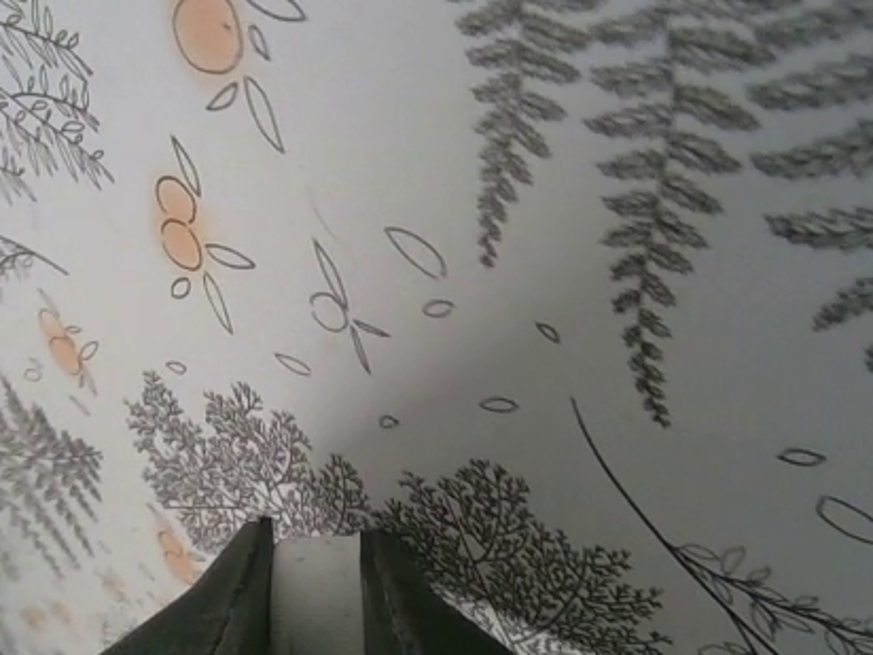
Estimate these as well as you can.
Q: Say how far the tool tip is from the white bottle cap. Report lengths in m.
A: I estimate 0.016 m.
